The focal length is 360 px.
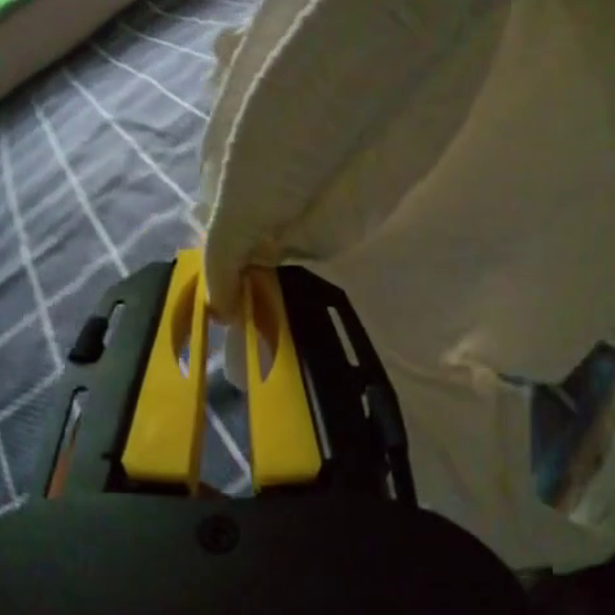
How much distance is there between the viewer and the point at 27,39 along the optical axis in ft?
3.146

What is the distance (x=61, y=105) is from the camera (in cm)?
96.4

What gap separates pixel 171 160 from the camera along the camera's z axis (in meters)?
0.746

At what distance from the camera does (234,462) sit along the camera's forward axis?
456 mm

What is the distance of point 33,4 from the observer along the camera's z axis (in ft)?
2.856

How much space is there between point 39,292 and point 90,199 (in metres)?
0.255

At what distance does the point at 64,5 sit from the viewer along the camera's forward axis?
0.976 meters

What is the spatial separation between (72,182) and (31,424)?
0.608 metres

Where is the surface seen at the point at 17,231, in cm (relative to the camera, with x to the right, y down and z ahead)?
(-71.4, -17.2, 69.8)

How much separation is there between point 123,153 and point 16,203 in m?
0.356

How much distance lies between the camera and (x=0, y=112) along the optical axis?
104.6cm

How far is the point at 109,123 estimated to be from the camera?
33.53 inches

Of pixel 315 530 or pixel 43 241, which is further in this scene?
pixel 43 241

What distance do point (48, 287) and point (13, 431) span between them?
0.976ft

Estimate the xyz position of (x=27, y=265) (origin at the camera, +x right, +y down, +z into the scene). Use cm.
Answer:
(-61.2, -7.7, 64.2)

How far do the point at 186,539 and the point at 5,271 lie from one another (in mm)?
898

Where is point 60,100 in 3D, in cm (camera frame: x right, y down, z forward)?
(-88.8, -75.5, 98.2)

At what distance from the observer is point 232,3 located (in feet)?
3.753

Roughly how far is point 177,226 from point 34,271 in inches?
13.62

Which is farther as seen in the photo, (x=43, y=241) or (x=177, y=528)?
(x=43, y=241)
